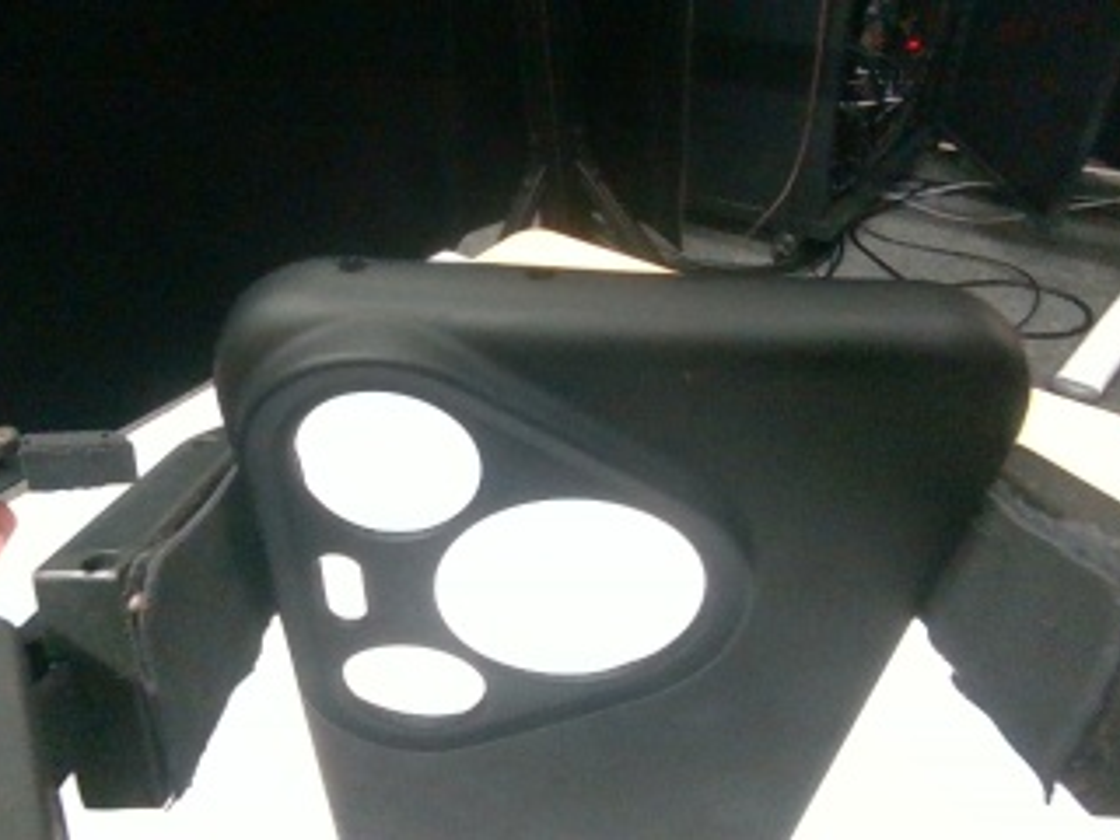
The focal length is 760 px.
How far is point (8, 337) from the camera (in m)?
0.976
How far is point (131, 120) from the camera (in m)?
0.996
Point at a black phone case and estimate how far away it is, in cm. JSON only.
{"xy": [610, 579], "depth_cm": 8.0}
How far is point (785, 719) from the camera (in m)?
0.092
